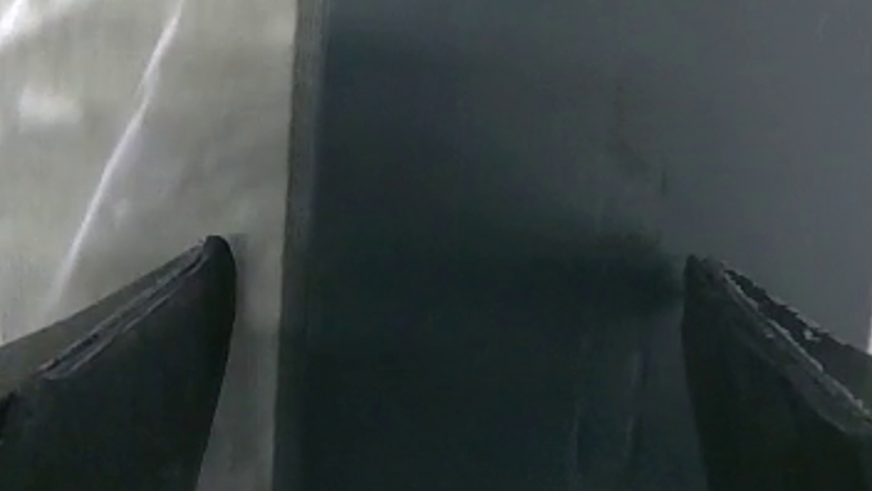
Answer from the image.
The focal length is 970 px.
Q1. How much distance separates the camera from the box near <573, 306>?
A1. Roughly 14.7 centimetres.

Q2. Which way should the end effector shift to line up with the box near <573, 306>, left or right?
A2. Right.

